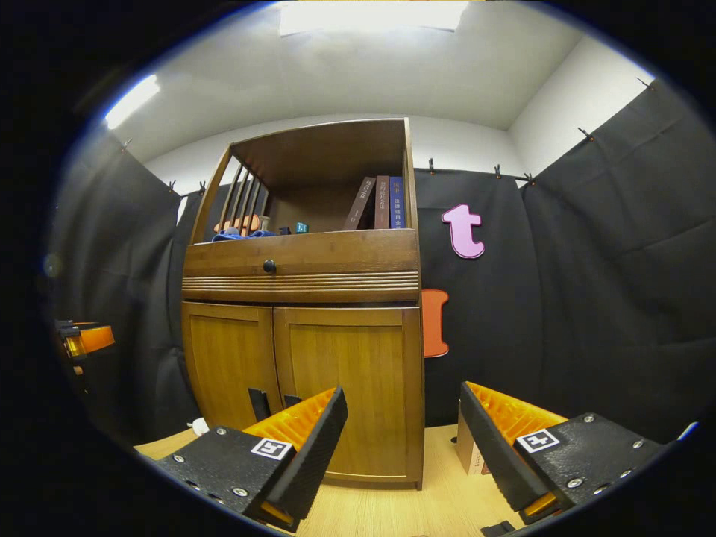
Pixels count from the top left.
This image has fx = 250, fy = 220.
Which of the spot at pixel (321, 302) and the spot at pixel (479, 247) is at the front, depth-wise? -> The spot at pixel (321, 302)
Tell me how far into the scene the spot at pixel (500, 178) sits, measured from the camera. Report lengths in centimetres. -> 114.6 centimetres
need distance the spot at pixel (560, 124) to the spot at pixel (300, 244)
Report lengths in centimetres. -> 242.2 centimetres
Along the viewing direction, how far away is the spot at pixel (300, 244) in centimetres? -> 48.1 centimetres
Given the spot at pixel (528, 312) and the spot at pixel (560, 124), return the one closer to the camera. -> The spot at pixel (528, 312)
